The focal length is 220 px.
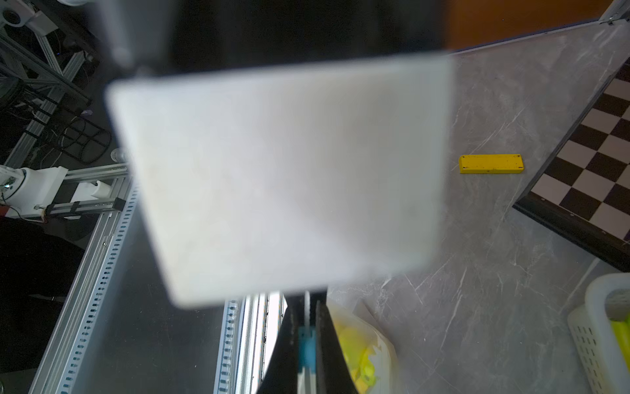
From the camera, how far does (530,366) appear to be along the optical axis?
0.298 metres

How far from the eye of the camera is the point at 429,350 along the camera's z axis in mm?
332

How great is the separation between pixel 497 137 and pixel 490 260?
225 mm

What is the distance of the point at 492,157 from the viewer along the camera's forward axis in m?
0.400

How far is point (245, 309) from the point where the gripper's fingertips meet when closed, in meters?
0.386

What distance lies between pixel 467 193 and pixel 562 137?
0.191 meters

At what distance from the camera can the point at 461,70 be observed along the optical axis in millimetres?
504

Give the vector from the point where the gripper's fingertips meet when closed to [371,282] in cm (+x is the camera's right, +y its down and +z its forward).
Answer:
(11.1, 9.7, 29.1)

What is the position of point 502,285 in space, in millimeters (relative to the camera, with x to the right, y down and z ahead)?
(298, 133, 338)

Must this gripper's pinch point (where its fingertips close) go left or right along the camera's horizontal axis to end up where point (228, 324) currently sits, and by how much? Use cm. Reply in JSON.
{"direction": "left", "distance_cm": 15.4}

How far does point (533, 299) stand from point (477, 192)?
165 millimetres

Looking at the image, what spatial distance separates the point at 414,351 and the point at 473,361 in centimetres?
7.7

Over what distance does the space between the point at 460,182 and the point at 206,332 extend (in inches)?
21.81

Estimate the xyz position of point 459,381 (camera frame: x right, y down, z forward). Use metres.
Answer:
(0.213, 0.248, 0.310)

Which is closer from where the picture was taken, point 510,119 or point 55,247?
point 510,119

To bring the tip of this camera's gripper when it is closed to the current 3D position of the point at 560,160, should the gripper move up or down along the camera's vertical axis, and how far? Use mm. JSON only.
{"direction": "up", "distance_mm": 98}

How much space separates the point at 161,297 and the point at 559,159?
0.777m

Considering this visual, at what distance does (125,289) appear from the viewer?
0.514m

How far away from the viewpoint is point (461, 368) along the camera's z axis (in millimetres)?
314

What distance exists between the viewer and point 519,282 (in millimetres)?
334

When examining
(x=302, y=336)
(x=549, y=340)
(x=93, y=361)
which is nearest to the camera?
(x=302, y=336)

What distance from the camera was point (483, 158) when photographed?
0.403 metres

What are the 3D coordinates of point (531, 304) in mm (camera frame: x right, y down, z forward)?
(326, 152, 321)

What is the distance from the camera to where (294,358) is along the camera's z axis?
6.7cm

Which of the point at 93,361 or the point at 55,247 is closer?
the point at 93,361

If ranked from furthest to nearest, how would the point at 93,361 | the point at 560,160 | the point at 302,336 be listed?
the point at 93,361 → the point at 560,160 → the point at 302,336

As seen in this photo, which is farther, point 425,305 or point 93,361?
point 93,361
